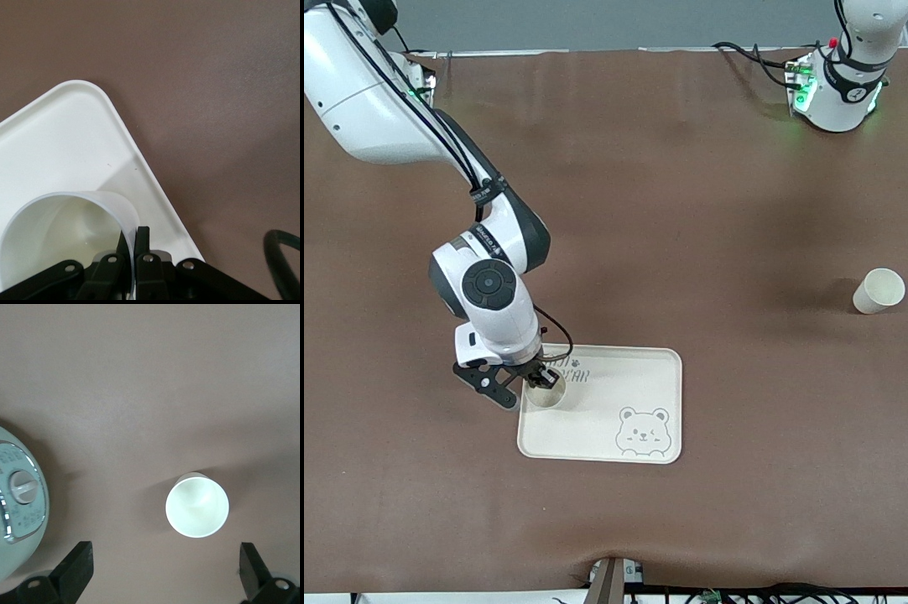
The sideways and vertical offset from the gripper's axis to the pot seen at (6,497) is 181 millimeters to the left and 13 millimeters up.
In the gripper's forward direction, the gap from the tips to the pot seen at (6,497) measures 107 millimeters.
